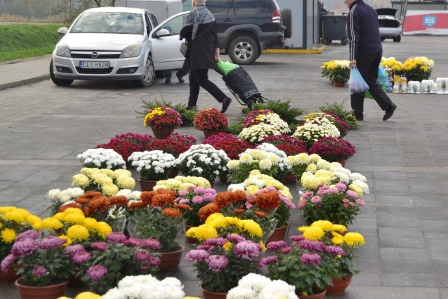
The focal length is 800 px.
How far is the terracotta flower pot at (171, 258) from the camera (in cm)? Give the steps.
Endpoints: (159, 270), (183, 247)
Real size ≈ 19.9 cm
Apparent size = sqrt((183 - 159)^2 + (270 - 247)^2) = 33 px
Distance = focal length * real size / apparent size = 800 * 19.9 / 33 = 482.4 cm
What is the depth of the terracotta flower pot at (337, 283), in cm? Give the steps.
Endpoints: (326, 294), (352, 275)
Real size ≈ 18.2 cm
Apparent size = sqrt((352 - 326)^2 + (294 - 275)^2) = 32 px
Distance = focal length * real size / apparent size = 800 * 18.2 / 32 = 455.0 cm
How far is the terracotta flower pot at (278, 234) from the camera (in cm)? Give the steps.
Endpoints: (266, 243), (287, 226)
Real size ≈ 18.9 cm
Apparent size = sqrt((287 - 266)^2 + (243 - 226)^2) = 27 px
Distance = focal length * real size / apparent size = 800 * 18.9 / 27 = 560.0 cm
